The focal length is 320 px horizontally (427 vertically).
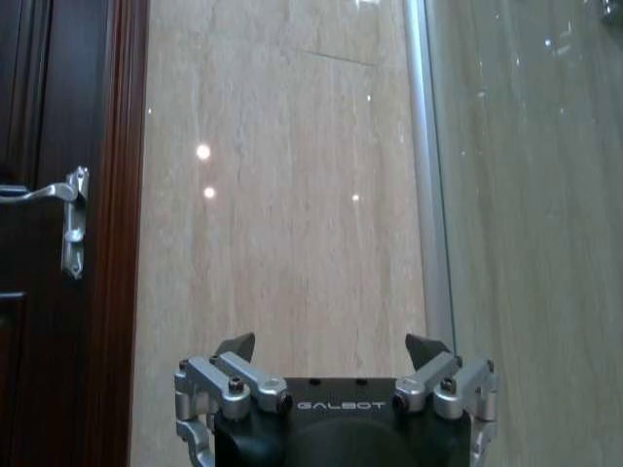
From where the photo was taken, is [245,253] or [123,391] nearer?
[123,391]

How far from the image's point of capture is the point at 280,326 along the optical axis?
594 millimetres

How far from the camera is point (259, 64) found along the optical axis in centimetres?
66.0

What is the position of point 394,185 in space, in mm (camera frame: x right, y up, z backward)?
(179, 90, -703)

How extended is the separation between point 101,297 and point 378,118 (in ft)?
1.954

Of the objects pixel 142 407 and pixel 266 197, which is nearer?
pixel 142 407

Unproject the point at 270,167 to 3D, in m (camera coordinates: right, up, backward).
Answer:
(-0.087, 0.107, -0.633)

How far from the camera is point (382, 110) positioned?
2.368 feet

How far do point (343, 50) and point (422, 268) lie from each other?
1.342 feet

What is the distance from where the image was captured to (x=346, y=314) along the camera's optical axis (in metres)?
0.630

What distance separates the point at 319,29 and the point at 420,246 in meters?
0.428

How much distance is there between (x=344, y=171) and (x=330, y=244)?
12.4 centimetres

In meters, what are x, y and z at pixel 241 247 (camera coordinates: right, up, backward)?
(-0.135, -0.011, -0.596)

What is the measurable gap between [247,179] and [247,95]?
134 millimetres

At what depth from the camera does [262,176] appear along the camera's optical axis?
62.6cm

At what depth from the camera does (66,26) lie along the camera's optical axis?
60.0 centimetres

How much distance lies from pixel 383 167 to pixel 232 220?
0.337m

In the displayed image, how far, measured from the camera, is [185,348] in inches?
21.34

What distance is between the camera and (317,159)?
66.4cm

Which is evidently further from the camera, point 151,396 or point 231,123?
point 231,123

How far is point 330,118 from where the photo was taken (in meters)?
0.685
